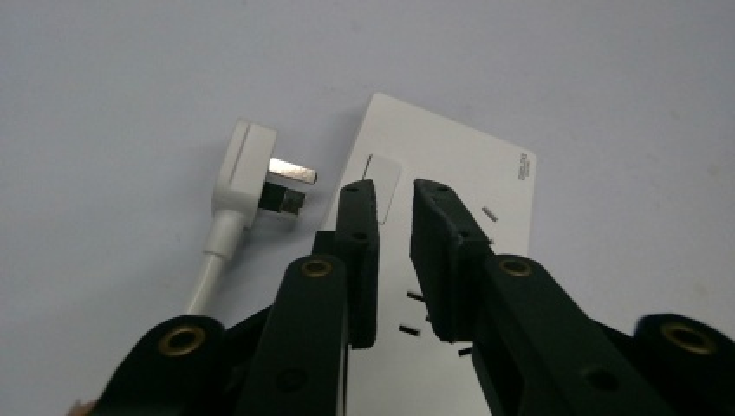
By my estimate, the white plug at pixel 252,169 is 5.4 in from the camera.
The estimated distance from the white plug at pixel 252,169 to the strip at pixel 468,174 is 3.6 in.
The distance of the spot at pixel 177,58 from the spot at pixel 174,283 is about 4.4 in.
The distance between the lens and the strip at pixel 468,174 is 6.5 in.
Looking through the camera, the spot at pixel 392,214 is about 5.9 in away.
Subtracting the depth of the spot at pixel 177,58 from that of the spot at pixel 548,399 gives -5.3 in.
